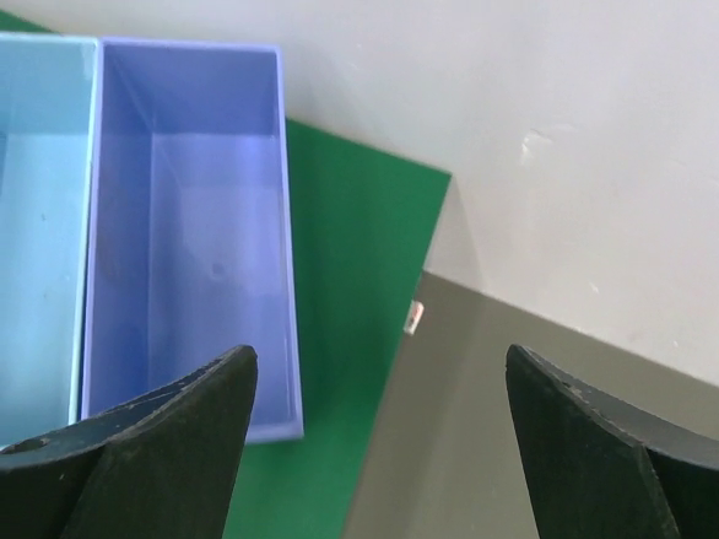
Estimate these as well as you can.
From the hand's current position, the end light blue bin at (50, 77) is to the left.
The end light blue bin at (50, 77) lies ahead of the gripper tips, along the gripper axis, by 13.5 cm.
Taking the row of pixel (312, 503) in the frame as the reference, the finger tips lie above it.
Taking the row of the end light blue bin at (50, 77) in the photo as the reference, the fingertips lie below it.
